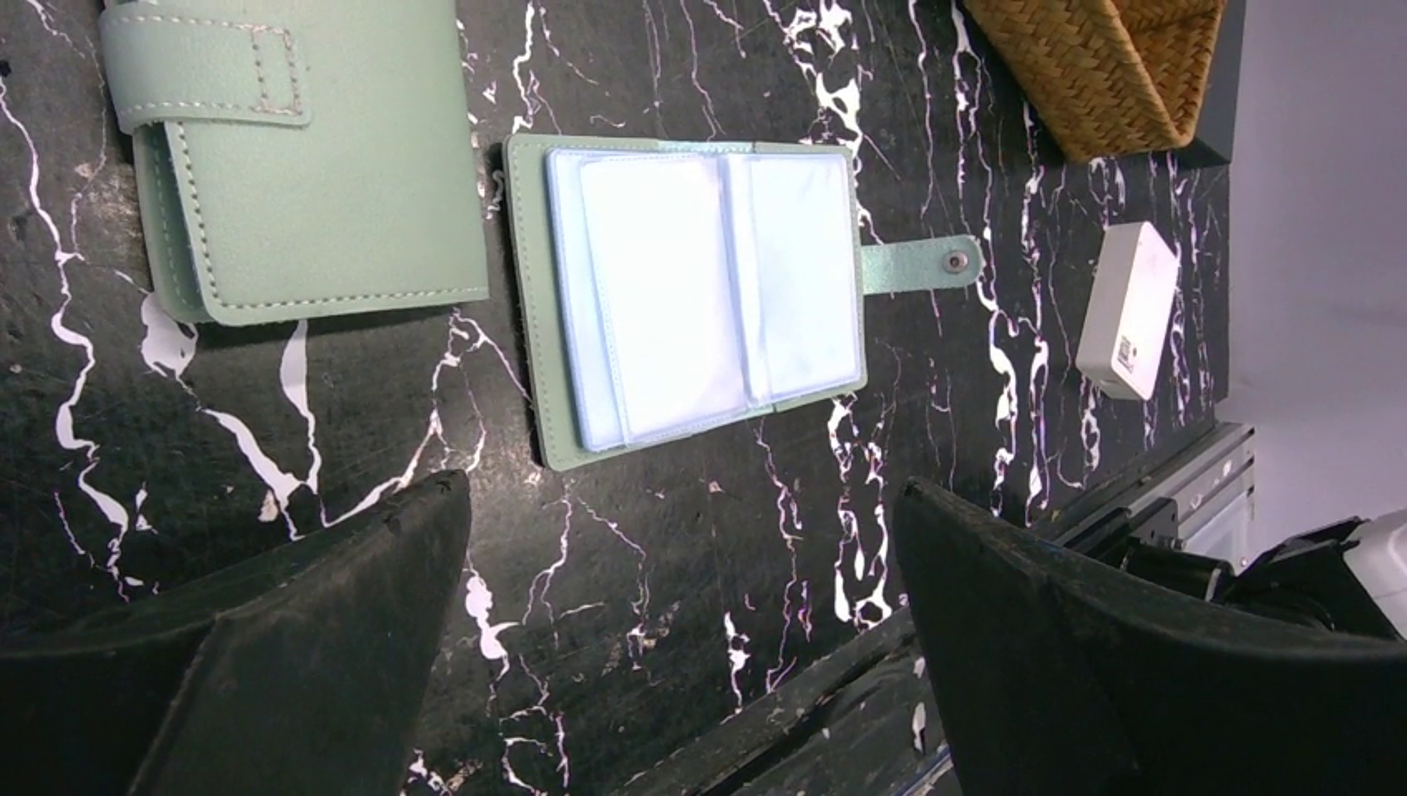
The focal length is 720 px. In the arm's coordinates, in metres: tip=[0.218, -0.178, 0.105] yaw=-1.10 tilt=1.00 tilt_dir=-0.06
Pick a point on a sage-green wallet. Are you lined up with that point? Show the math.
Sage-green wallet: pixel (291, 106)
Going straight down, the gripper lands at: (496, 446)
Error right in the image ~ -0.059 m
Error up in the image ~ 0.082 m
Image right, in the arm's axes = (cos(yaw), sin(yaw)) = (cos(-1.10), sin(-1.10)) = (0.454, -0.891)
Image up, in the arm's axes = (-sin(yaw), cos(yaw)) = (0.891, 0.454)
Move = error right * image right + error up * image up = -0.059 * (0.454, -0.891) + 0.082 * (0.891, 0.454) = (0.046, 0.090) m
Goal = tip + move = (0.218, -0.178) + (0.046, 0.090) = (0.264, -0.088) m
Distance to move = sqrt(0.046**2 + 0.090**2) = 0.101 m
Lined up (within 0.02 m)? 0.101 >= 0.02, so no
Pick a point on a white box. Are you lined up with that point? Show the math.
White box: pixel (1135, 277)
Going straight down, the gripper lands at: (496, 446)
Error right in the image ~ 0.413 m
Error up in the image ~ 0.082 m
Image right, in the arm's axes = (cos(yaw), sin(yaw)) = (cos(-1.10), sin(-1.10)) = (0.454, -0.891)
Image up, in the arm's axes = (-sin(yaw), cos(yaw)) = (0.891, 0.454)
Move = error right * image right + error up * image up = 0.413 * (0.454, -0.891) + 0.082 * (0.891, 0.454) = (0.261, -0.331) m
Goal = tip + move = (0.218, -0.178) + (0.261, -0.331) = (0.479, -0.509) m
Distance to move = sqrt(0.261**2 + (-0.331)**2) = 0.422 m
Lined up (within 0.02 m)? 0.422 >= 0.02, so no
